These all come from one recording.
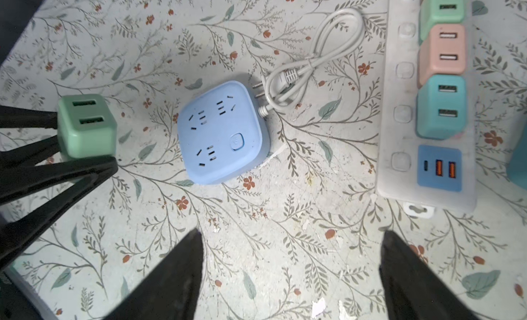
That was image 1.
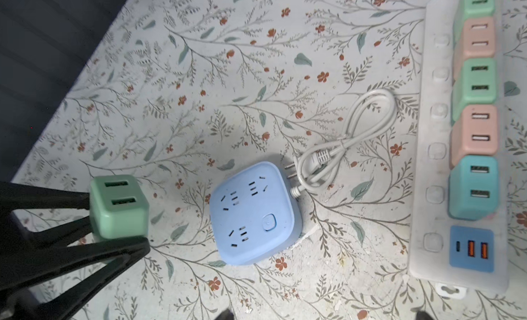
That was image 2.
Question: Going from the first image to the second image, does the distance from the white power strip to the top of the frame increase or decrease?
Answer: increase

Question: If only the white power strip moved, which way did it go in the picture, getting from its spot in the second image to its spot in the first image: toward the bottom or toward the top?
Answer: toward the top

